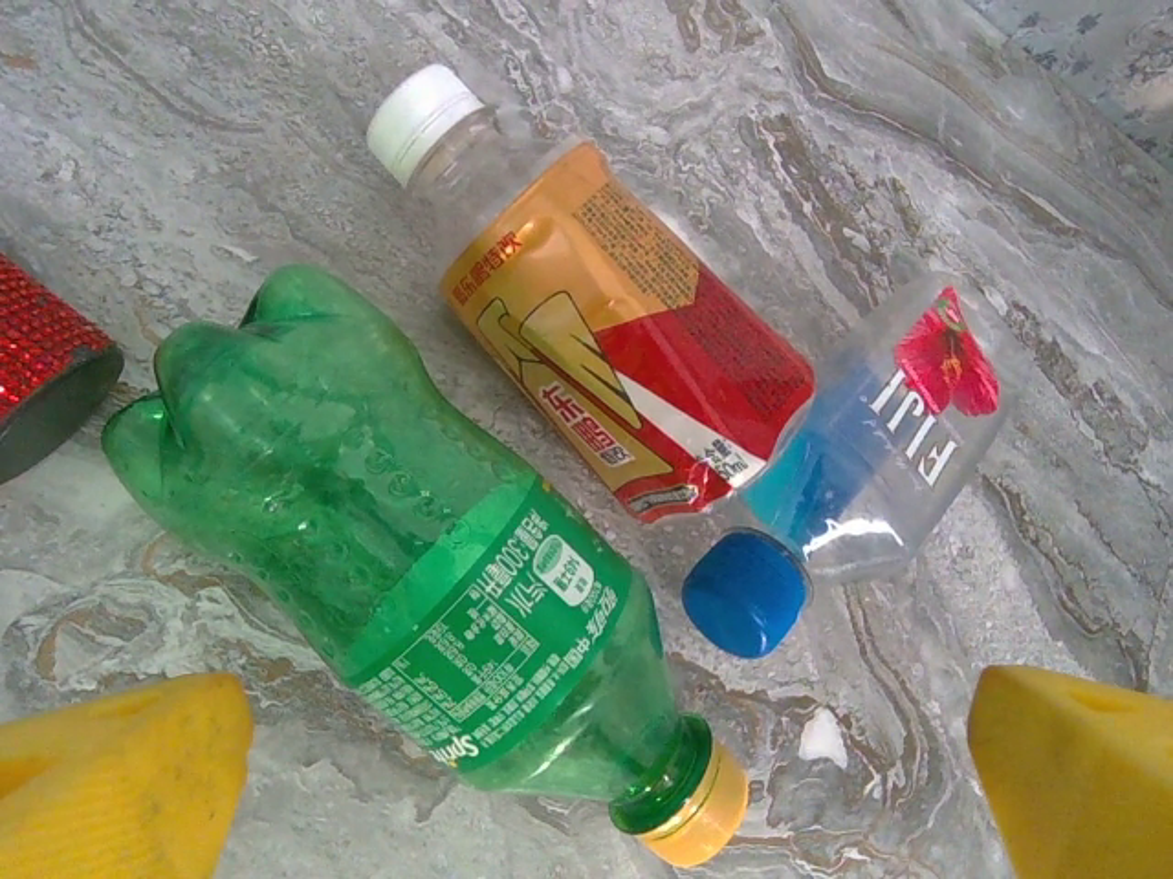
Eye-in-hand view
Put a dot at the midpoint of the green bottle near x=299, y=447 and the Fiji bottle near x=909, y=403: is the green bottle near x=299, y=447 to the dot's right or left?
left
If the arm reached for the image centre instead of the Fiji bottle near x=909, y=403, which way would it need to shift to reach the Fiji bottle near x=909, y=403, left or right?
right
Which one could be packed into the other's tight-fitting case, the green label near x=515, y=636 or the green bottle near x=299, y=447?
the green label
Would the green bottle near x=299, y=447 need a longer hook than the Fiji bottle near x=909, y=403 to pull it in to the camera?
no
Would the green label near x=515, y=636 lead if the green label near x=515, y=636 and the Fiji bottle near x=909, y=403 got reeled in toward the camera together?
yes
If the robot must push one through a tight opening, which is the riskier choice, the green label near x=515, y=636 or the green bottle near x=299, y=447?
the green bottle
